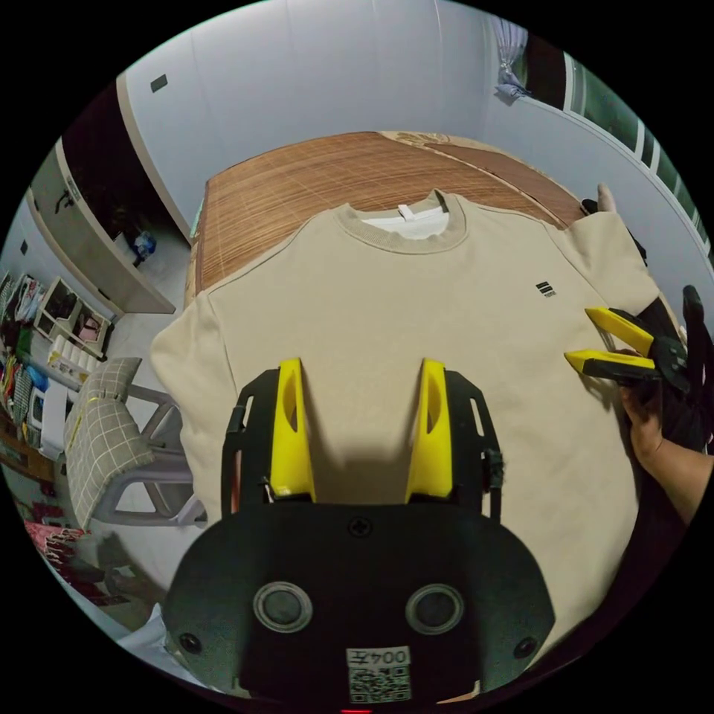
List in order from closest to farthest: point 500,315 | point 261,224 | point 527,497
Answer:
1. point 527,497
2. point 500,315
3. point 261,224

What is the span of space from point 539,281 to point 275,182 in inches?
26.33

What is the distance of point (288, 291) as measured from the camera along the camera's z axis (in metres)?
0.223

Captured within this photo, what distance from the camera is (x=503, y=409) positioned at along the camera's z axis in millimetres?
171

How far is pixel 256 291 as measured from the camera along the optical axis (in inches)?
8.85

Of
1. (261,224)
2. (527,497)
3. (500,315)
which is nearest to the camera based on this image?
(527,497)

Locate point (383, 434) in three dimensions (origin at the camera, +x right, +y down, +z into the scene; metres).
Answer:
(0.018, 0.059, 0.165)

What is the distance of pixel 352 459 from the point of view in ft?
0.516

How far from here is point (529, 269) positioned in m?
0.248

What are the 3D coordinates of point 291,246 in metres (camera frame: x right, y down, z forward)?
(-0.097, -0.160, 0.253)

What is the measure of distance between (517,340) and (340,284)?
0.215 meters

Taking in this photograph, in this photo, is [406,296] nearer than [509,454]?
No

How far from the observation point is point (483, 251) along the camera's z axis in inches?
10.13

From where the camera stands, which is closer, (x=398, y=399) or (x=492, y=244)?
(x=398, y=399)

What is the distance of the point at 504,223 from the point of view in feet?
0.956

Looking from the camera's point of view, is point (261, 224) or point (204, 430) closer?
point (204, 430)

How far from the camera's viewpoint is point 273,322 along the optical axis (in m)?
0.207

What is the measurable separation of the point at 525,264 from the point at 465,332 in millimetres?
204

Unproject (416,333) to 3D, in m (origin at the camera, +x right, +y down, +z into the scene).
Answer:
(0.055, -0.029, 0.202)

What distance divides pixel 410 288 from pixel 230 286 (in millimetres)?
226

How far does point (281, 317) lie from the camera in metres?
0.209

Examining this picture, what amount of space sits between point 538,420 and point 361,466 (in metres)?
0.185

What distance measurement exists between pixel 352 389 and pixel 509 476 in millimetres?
168
